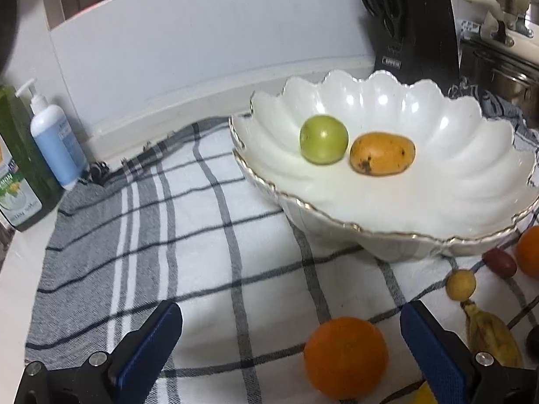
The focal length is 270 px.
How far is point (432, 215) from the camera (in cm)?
21.2
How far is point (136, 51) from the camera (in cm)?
28.2
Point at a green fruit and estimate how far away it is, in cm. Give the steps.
Position in the image: (321, 135)
Opposite edges: (299, 139), (348, 139)
Apparent size = 348 - 299 = 49 px
Physical size ≈ 4.7 cm
Distance = focal length × physical size / apparent size = 270 × 4.7 / 49 = 25.9 cm
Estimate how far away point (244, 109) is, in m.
0.402
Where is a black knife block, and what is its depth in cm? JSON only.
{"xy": [426, 54], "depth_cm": 31.8}
